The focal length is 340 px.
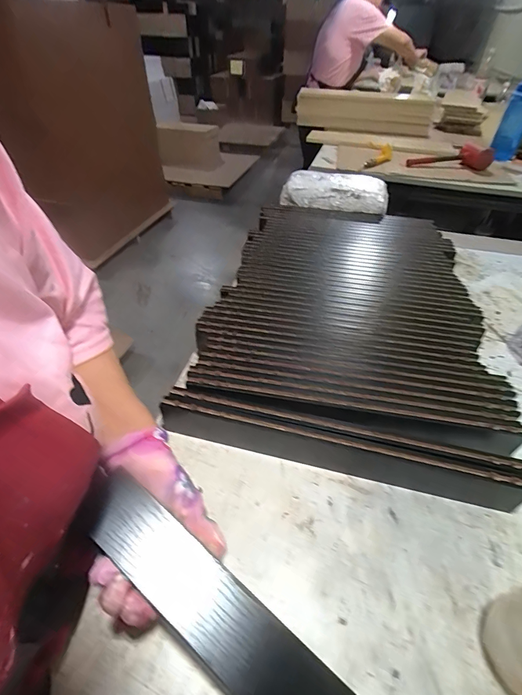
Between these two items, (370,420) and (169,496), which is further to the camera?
(370,420)

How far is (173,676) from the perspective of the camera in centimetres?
26.6

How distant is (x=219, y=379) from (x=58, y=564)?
0.23 metres

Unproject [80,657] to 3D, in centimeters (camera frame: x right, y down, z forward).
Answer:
(-14.3, 24.6, 27.1)

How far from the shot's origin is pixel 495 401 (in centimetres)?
41.2

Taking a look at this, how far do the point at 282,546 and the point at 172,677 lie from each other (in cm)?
12.9

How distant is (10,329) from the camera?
0.639 ft

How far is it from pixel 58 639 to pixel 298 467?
0.834 feet

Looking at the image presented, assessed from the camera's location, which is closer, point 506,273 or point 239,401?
point 239,401

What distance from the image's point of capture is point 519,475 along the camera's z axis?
1.136 feet

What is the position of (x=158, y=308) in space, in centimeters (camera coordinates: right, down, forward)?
(-70.9, -27.1, 237.3)

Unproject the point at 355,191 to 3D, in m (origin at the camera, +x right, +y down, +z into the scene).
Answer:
(0.227, -0.375, 0.826)

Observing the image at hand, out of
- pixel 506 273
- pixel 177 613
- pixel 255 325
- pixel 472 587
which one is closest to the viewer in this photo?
pixel 177 613

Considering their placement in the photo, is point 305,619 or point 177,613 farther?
point 305,619

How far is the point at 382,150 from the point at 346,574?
1558 millimetres

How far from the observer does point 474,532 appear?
0.35 m

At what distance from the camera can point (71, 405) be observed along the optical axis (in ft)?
0.68

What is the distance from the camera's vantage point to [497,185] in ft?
4.25

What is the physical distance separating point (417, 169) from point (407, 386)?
130.5 cm

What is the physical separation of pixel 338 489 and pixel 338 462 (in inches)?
1.13

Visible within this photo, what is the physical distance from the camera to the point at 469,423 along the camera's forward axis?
0.39m

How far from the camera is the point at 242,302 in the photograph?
0.55 m

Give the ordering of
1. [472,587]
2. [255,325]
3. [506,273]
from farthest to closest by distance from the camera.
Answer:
1. [506,273]
2. [255,325]
3. [472,587]
